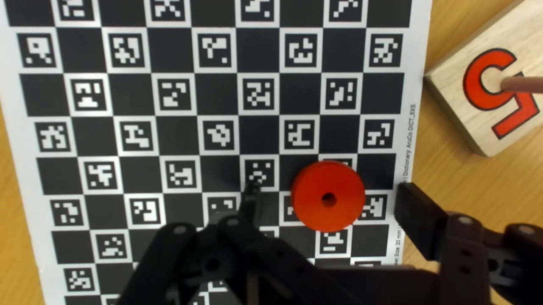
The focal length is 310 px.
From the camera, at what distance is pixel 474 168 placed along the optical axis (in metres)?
0.167

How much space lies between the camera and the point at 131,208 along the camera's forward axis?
162 mm

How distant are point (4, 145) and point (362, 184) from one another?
19.6 centimetres

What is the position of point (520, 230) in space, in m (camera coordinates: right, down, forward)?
(0.089, 0.027, 0.112)

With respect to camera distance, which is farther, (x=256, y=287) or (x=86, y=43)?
(x=86, y=43)

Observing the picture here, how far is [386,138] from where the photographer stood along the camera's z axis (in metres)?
0.157

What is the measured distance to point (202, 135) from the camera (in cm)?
15.4

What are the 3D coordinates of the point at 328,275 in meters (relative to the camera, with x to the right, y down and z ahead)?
(0.016, 0.035, 0.090)

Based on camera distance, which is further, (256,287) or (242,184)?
(242,184)

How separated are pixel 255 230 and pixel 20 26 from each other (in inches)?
5.42

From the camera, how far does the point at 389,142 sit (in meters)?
0.158

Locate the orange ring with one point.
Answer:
(316, 199)

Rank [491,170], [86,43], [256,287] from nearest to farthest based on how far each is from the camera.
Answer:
[256,287], [86,43], [491,170]

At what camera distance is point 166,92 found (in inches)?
5.82

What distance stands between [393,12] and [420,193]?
0.085 metres

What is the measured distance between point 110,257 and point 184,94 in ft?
0.323

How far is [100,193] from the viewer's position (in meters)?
0.160

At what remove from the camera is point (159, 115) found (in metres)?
0.150
